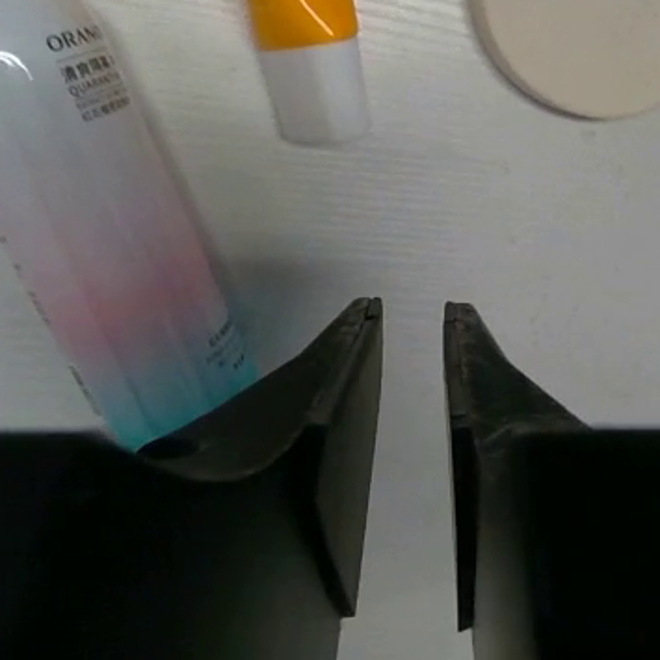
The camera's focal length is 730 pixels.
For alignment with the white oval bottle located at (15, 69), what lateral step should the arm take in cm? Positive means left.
+9.2
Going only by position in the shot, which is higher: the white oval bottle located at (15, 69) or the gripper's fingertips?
the white oval bottle located at (15, 69)
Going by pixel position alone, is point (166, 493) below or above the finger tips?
below
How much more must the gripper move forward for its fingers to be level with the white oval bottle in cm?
5.2
